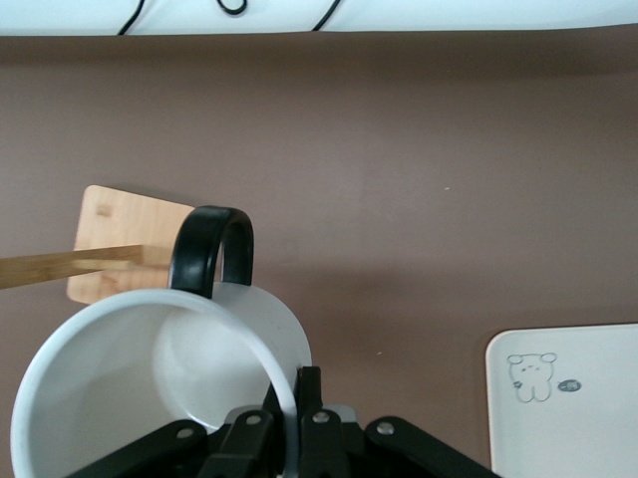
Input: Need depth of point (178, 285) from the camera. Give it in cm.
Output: 13.3
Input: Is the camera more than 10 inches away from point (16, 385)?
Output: yes
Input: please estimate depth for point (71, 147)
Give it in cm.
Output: 52.2
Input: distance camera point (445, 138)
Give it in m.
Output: 0.484
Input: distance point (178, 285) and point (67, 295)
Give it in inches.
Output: 19.8
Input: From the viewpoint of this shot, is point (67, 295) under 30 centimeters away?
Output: no
